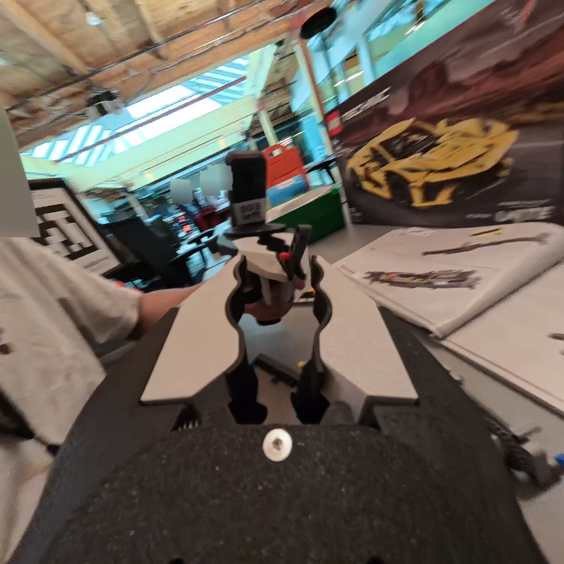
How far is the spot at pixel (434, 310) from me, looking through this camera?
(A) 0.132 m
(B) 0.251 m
(B) 0.251 m
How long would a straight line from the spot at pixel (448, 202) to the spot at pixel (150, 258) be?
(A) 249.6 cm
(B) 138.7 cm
(B) 138.7 cm
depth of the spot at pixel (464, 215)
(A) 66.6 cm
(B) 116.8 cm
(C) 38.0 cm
(C) 38.0 cm
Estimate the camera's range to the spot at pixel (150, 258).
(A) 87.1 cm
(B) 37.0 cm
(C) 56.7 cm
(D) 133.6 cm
(D) 133.6 cm
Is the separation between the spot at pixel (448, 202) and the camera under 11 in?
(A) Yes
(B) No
(B) No
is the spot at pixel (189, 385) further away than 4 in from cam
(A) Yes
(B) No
(B) No
